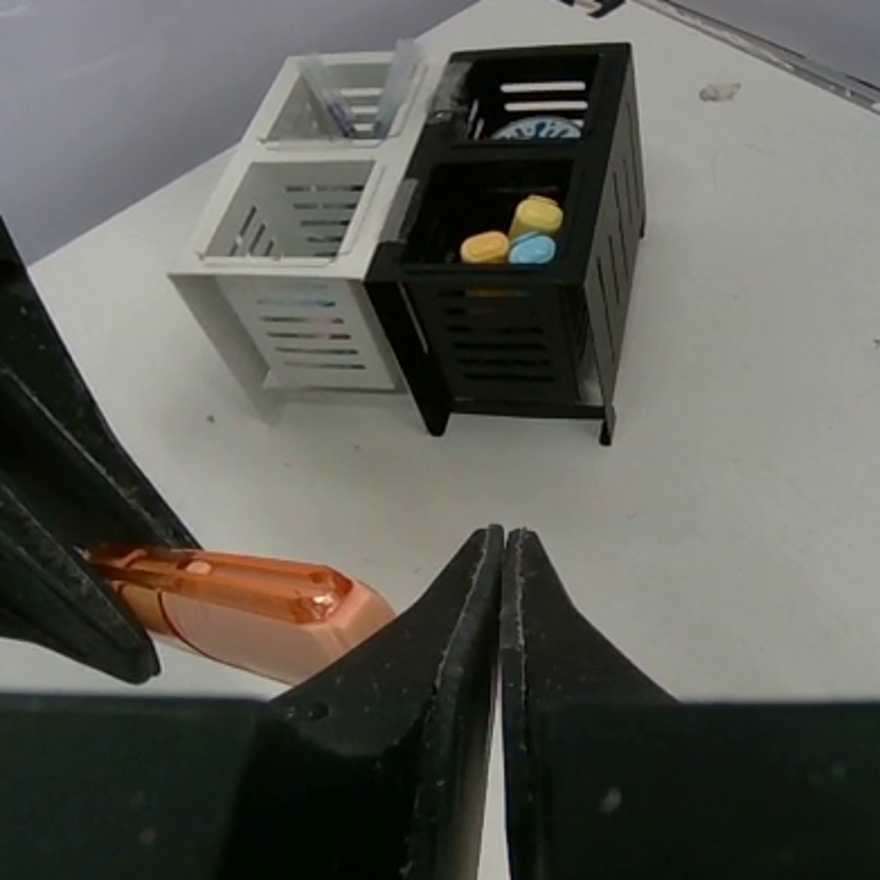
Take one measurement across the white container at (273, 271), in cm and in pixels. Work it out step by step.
Actual size ~ 18.6 cm
Opposite edges: (279, 394), (314, 92)
Size in the image = sqrt((314 - 279)**2 + (394 - 92)**2) = 304 px
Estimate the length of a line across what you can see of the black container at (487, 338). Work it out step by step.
Actual size ~ 20.9 cm
Opposite edges: (499, 413), (514, 51)
Size in the image = sqrt((514 - 499)**2 + (413 - 51)**2) = 362 px
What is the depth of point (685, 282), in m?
0.561
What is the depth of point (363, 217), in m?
0.443
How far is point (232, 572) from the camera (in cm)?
15.4
